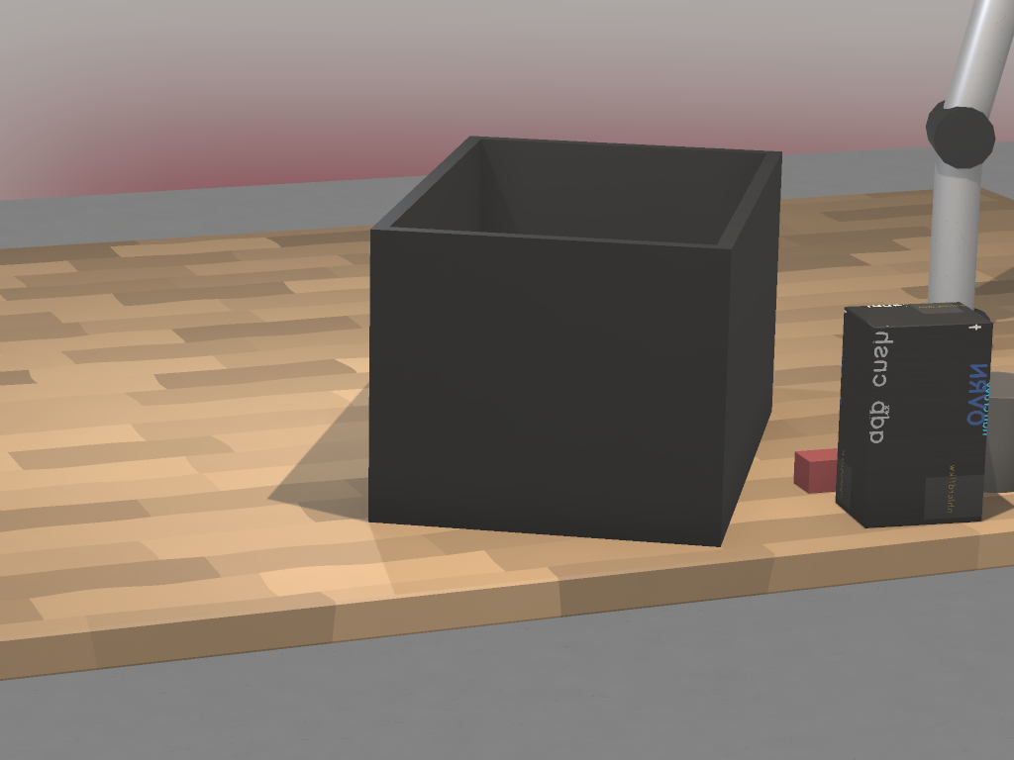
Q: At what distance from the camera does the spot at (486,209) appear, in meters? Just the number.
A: 2.65
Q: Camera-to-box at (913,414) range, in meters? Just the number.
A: 2.33
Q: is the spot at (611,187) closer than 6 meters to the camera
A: Yes.
